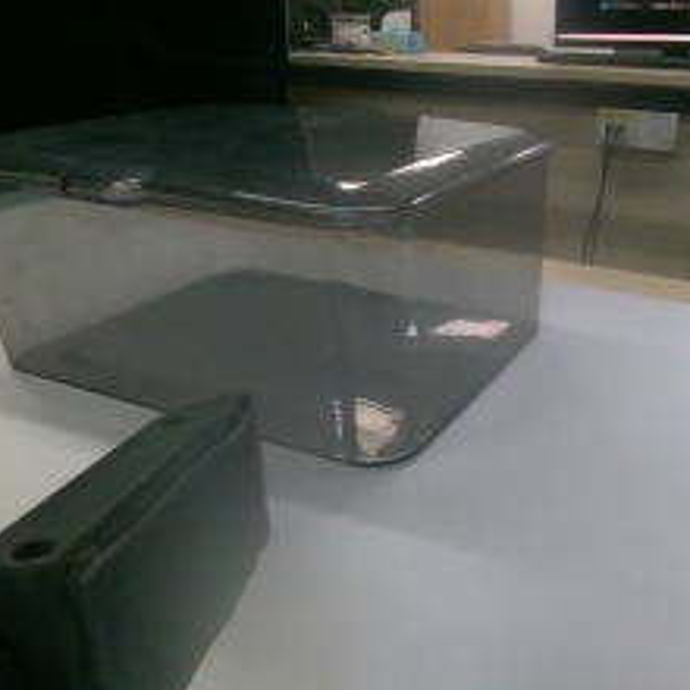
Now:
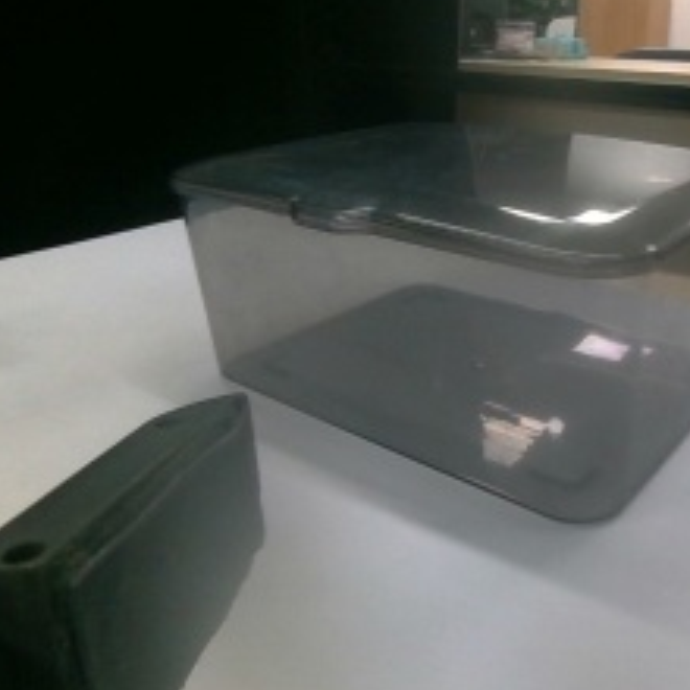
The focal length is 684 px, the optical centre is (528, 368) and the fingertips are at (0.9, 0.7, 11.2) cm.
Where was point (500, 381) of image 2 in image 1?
[308, 349]
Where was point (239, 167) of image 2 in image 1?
[6, 146]
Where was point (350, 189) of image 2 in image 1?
[124, 162]
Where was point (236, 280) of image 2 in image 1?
[16, 267]
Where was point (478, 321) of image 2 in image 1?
[293, 297]
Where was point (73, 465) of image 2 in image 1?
out of view
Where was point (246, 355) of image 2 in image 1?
[41, 347]
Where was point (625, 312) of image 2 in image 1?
[406, 268]
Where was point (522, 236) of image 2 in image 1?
[290, 196]
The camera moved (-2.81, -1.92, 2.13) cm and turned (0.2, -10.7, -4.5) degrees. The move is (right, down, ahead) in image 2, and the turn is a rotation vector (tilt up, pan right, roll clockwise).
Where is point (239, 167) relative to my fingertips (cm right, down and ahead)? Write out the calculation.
Same point in image 1: (6, 146)
Lens distortion: small, but there's too little parallax to triangulate reliably
Estimated depth ≈ 29.6 cm
Right of the camera = (x - centre x) * depth / focal length = (239 - 528) * 29.6 / 684 = -12.5 cm
Down from the camera = (y - centre y) * depth / focal length = (167 - 368) * 29.6 / 684 = -8.7 cm
From the fingertips = (right, down, depth) - fingertips = (-12.5, -8.7, 29.6) - (0.9, 0.7, 11.2) = (-13.4, -9.4, 18.4) cm
Between the fingers? no
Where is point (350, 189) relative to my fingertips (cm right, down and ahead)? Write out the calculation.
Same point in image 1: (124, 162)
Lens distortion: small
Without the rotation = (124, 162) rotated by (-0.2, 10.7, 4.5) degrees = (296, 158)
Parallax in x = 296 - 350 = -54 px
Pixels from centre = 296 - 528 = -232 px
Depth = (focal length * move right - pixels from centre * move ahead) / parallax = (684 * (-2.81) - (-232) * 2.13) / (-54) = (-1922.04 - (-494.16)) / (-54) = -1427.88 / (-54) = 26.4 cm
Right of the camera = (x - centre x) * depth / focal length = (350 - 528) * 26.4 / 684 = -6.9 cm
Down from the camera = (y - centre y) * depth / focal length = (189 - 368) * 26.4 / 684 = -6.9 cm
From the fingertips = (right, down, depth) - fingertips = (-6.9, -6.9, 26.4) - (0.9, 0.7, 11.2) = (-7.8, -7.6, 15.2) cm
Between the fingers? no
